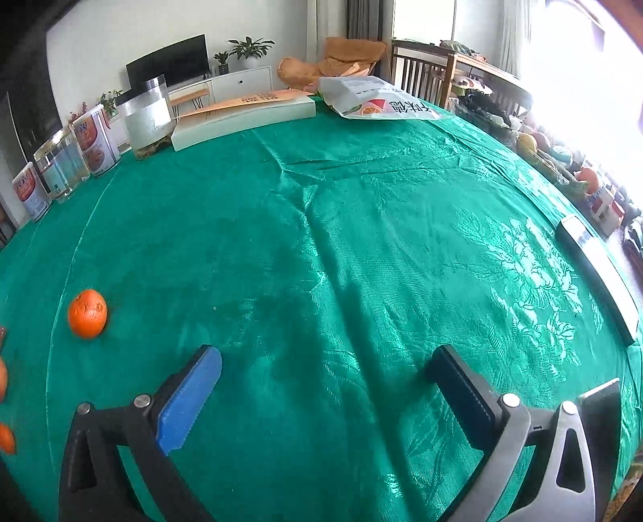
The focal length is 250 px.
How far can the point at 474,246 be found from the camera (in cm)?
15.3

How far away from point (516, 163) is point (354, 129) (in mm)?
245

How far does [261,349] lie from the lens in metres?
0.11

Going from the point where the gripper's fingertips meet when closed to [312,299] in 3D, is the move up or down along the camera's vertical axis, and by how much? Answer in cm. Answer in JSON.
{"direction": "up", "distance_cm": 2.4}

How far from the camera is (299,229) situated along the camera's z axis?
161 millimetres

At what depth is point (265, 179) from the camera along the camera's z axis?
198 millimetres

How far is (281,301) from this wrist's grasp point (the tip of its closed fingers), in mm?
34

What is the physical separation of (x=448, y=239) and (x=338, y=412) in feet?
0.43

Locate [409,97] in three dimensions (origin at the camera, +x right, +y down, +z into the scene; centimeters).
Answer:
(11.9, -25.3, 26.9)

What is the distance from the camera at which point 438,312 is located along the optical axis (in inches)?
4.89

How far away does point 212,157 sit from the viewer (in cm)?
23.4

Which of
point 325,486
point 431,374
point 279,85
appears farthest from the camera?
point 279,85

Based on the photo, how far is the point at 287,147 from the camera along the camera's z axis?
0.24 meters

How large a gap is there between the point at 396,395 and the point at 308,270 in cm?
8.3

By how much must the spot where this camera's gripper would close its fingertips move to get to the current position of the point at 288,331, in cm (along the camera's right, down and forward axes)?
(-1.9, -0.9, -1.0)

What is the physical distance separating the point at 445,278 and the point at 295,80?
177.6cm

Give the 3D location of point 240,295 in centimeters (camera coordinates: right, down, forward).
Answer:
(-4.7, 1.1, 13.1)

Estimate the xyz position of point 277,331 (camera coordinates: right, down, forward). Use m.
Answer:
(-0.024, 0.027, 0.119)

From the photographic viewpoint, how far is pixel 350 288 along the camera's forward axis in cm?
13.4

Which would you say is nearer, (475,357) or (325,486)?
(325,486)

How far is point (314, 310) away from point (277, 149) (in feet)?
0.63

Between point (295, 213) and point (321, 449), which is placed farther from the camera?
point (295, 213)

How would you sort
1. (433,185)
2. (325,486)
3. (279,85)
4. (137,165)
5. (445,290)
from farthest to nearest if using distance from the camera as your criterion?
(279,85)
(137,165)
(433,185)
(445,290)
(325,486)

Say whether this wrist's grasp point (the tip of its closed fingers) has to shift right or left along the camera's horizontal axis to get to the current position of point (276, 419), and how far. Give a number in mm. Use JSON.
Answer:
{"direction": "left", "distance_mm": 22}

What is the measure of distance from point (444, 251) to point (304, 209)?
10.1 centimetres

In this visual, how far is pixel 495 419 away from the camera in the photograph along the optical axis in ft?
0.18
